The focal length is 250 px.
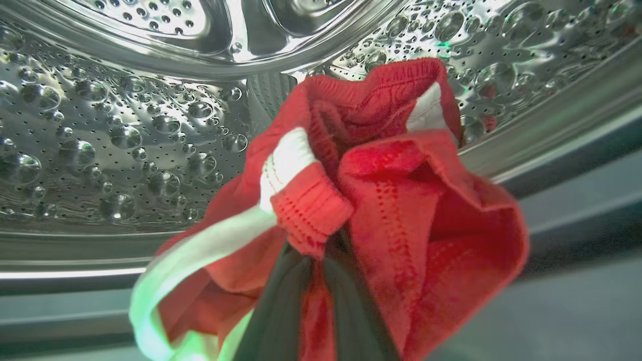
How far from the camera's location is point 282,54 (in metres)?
0.306

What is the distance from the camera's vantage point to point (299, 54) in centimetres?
30.5

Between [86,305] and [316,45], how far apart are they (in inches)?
12.10

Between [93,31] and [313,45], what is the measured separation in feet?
0.767

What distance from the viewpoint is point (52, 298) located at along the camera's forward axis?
10.0 cm

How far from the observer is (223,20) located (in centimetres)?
26.5

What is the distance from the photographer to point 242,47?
0.968 feet

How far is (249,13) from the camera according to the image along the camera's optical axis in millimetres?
264

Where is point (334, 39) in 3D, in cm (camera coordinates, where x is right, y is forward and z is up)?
(1.7, 29.1, 16.1)

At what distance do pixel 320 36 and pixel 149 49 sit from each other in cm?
19.8

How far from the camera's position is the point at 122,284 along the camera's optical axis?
112mm

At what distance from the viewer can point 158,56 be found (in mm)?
279

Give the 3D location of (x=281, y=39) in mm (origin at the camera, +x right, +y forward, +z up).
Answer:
(-47, 297, 164)

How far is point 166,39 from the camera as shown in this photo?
27.0 cm

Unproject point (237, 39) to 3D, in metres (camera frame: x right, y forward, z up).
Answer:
(-0.097, 0.287, 0.160)
